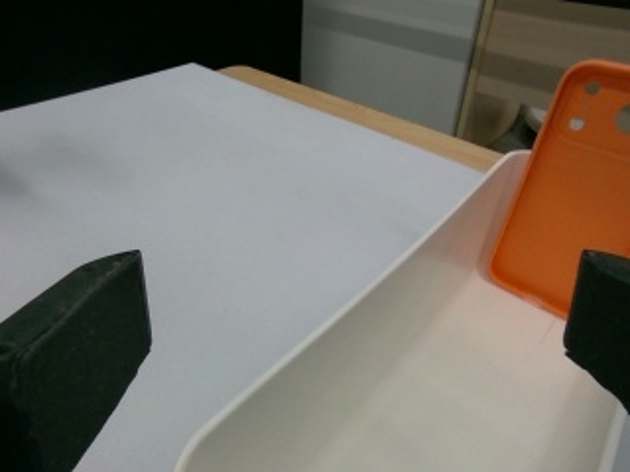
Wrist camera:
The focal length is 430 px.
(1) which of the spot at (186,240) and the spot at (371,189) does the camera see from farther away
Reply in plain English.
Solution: The farther one is the spot at (371,189).
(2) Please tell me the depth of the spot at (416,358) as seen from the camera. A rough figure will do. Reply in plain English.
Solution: Its depth is about 258 mm.
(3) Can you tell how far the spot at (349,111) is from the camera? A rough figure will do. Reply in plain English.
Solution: Looks like 617 mm.
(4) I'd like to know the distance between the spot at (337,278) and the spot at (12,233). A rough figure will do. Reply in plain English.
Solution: 273 mm
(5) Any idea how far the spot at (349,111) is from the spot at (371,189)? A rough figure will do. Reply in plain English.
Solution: The distance is about 246 mm.
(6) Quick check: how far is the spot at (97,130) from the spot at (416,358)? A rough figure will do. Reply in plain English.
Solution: 454 mm or so.
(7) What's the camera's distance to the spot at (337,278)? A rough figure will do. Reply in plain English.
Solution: Around 317 mm.
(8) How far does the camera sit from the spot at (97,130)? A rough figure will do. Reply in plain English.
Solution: That's 510 mm.
